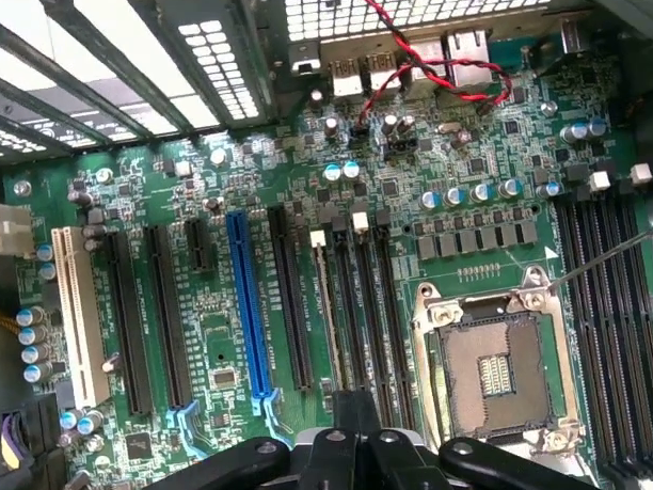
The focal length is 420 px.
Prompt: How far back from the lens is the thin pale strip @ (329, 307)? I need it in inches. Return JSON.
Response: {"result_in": 8.3}

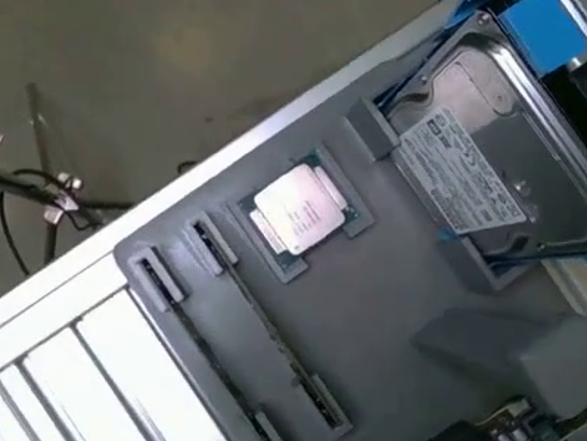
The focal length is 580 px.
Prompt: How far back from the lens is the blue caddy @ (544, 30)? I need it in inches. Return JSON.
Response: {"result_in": 8.1}

